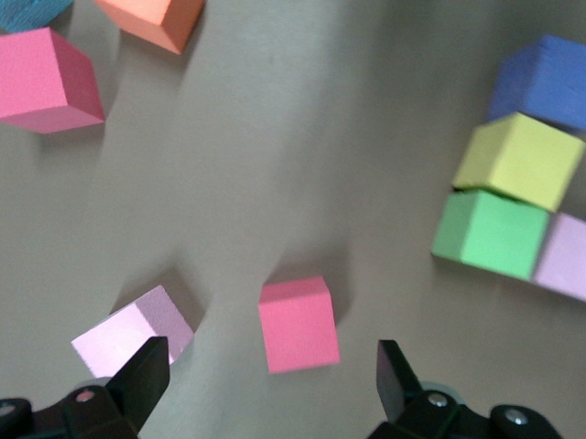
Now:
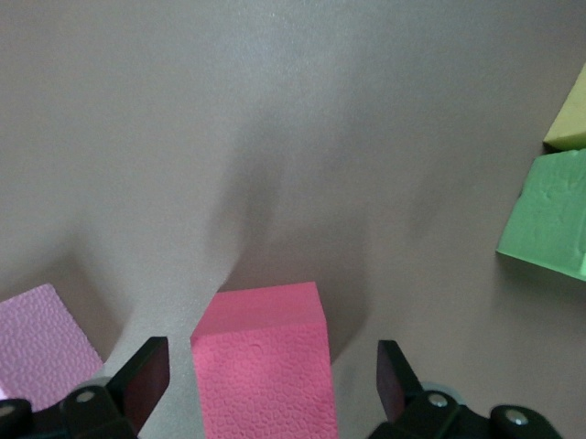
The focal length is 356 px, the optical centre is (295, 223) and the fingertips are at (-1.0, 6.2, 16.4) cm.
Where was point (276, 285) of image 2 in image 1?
[299, 279]
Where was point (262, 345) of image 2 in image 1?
[296, 307]
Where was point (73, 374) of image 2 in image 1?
[177, 340]
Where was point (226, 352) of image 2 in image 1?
[277, 311]
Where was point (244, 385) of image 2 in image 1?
[288, 329]
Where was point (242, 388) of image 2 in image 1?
[286, 330]
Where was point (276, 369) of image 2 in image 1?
[304, 321]
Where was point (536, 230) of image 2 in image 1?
[449, 239]
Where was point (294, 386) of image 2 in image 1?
[314, 330]
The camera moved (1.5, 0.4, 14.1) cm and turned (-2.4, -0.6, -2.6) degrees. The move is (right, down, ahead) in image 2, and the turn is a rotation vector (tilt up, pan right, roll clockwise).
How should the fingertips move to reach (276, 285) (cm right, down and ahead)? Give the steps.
In image 1: (299, 279)
Lens distortion: small, but the parallax is too slight for a reliable depth
Estimated depth: about 21.1 cm
Right of the camera = (x - centre x) * depth / focal length = (276 - 295) * 21.1 / 356 = -1.1 cm
Down from the camera = (y - centre y) * depth / focal length = (285 - 223) * 21.1 / 356 = 3.7 cm
Offset = (right, down, depth) - fingertips = (-1.1, 3.7, 21.1) - (-1.0, 6.2, 16.4) = (-0.1, -2.5, 4.7) cm
Between the fingers? no
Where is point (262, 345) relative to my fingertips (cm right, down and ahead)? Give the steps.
In image 1: (296, 307)
Lens distortion: small
With the camera's turn undone = (296, 307) rotated by (2.4, 0.6, 2.6) degrees = (296, 291)
Parallax in y = 291 - 345 = -54 px
Pixels from centre = 291 - 223 = 68 px
Depth = (focal length * move down - pixels from centre * move ahead) / parallax = (356 * 0.4 - 68 * 14.1) / (-54) = (142.4 - 958.8) / (-54) = -816.4 / (-54) = 15.1 cm
Right of the camera = (x - centre x) * depth / focal length = (262 - 295) * 15.1 / 356 = -1.4 cm
Down from the camera = (y - centre y) * depth / focal length = (345 - 223) * 15.1 / 356 = 5.2 cm
Offset = (right, down, depth) - fingertips = (-1.4, 5.2, 15.1) - (-1.0, 6.2, 16.4) = (-0.4, -1.0, -1.3) cm
Between the fingers? maybe
